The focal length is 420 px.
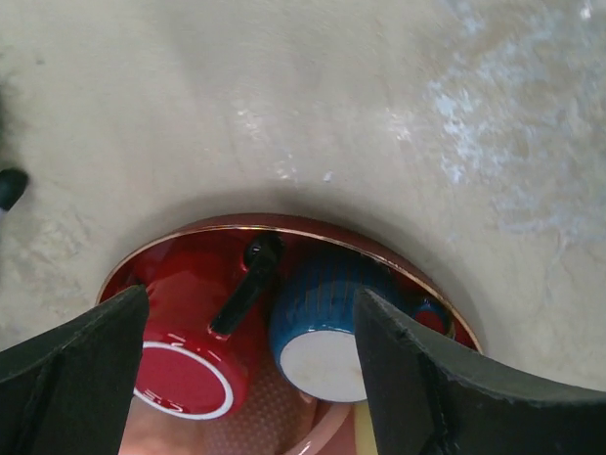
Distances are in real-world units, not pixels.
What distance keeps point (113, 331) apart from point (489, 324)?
252mm

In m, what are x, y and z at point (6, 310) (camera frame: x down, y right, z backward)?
(0.078, -0.280, -0.373)

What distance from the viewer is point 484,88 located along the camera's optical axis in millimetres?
206

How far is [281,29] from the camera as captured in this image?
20.3cm

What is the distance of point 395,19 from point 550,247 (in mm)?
155

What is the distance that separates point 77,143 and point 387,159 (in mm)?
192

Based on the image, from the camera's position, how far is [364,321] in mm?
135

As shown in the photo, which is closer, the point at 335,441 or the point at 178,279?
the point at 178,279

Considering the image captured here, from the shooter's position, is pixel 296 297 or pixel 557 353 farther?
pixel 557 353

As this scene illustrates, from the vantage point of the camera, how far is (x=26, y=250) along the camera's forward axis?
32.2cm

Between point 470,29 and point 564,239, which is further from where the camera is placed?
point 564,239

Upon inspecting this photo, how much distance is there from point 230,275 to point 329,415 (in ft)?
0.362

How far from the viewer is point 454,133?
0.722ft

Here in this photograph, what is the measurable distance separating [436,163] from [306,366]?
13.2 cm

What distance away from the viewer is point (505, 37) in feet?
0.630

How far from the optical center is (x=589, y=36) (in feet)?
0.616

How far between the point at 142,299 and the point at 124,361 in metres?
0.023

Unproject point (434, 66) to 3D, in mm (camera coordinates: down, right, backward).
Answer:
(-76, 62, -203)

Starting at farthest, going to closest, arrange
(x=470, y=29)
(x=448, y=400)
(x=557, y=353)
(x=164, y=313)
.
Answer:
(x=557, y=353), (x=164, y=313), (x=470, y=29), (x=448, y=400)

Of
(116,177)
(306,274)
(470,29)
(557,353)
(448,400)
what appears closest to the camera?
(448,400)

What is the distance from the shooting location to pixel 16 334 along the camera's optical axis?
392 mm

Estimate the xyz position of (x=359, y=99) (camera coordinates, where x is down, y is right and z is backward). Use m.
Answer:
(-0.065, 0.028, -0.217)

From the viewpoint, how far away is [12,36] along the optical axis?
0.737 feet
